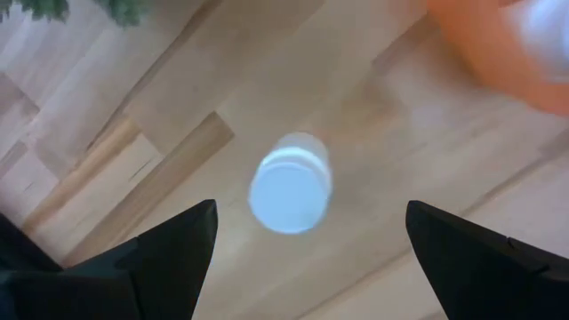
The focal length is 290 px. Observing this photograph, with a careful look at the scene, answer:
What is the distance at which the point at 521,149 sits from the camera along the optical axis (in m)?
0.183

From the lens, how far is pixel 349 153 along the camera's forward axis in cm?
19.5

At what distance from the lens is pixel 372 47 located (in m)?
0.176

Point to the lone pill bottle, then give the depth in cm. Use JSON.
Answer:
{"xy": [291, 181], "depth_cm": 13.1}

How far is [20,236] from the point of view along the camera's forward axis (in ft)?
0.809

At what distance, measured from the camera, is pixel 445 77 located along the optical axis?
0.176m

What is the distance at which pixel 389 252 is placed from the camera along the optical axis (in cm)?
21.2

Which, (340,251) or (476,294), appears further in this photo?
(340,251)

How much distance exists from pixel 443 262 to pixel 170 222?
82 millimetres

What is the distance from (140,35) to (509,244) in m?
0.222

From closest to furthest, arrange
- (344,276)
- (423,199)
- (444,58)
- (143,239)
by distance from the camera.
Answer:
1. (143,239)
2. (444,58)
3. (423,199)
4. (344,276)

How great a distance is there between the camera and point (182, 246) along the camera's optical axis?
0.078m

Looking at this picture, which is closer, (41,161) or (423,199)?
(423,199)

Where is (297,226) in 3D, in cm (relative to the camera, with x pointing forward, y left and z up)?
(13.6, -0.5, -3.0)

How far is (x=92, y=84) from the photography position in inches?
8.06

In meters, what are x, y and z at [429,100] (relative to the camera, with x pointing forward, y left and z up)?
(0.180, -0.090, 0.039)

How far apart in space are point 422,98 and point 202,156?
0.154 meters

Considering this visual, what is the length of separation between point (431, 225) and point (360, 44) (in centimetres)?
12.6
